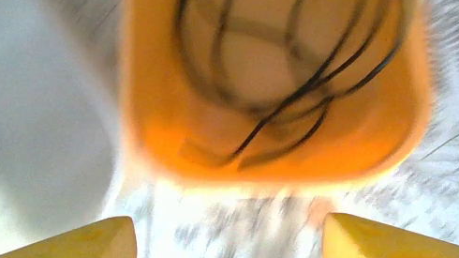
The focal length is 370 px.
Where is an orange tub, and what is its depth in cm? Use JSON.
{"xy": [278, 164], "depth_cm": 23.6}
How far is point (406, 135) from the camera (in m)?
0.175
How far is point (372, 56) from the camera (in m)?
0.239
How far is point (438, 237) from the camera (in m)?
0.217
